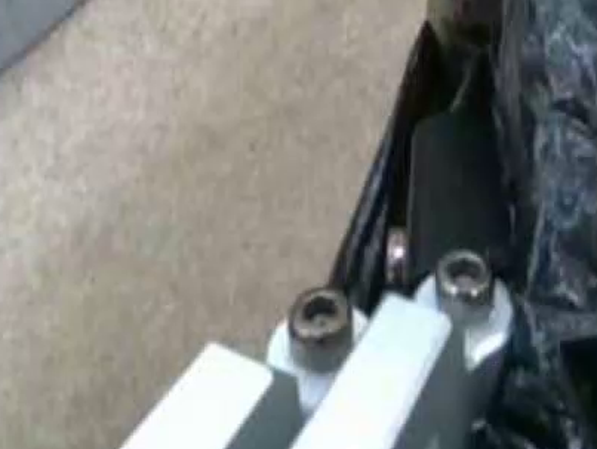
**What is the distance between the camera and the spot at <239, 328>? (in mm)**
437 millimeters

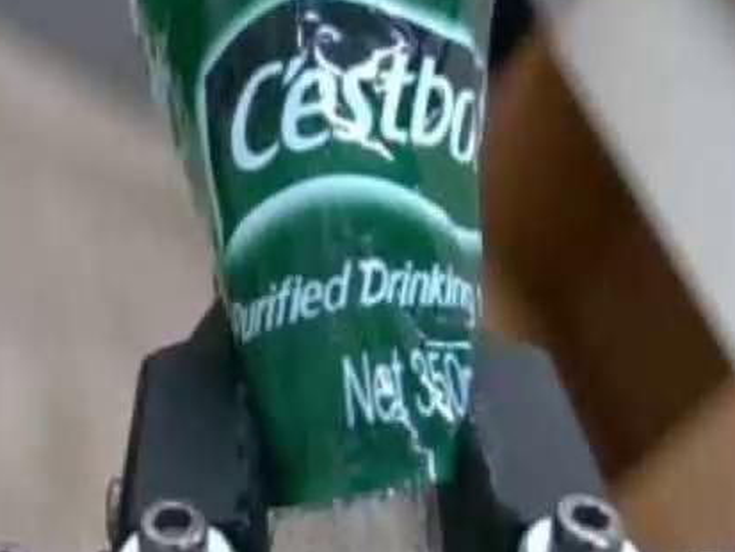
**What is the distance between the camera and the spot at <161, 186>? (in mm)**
844 millimeters

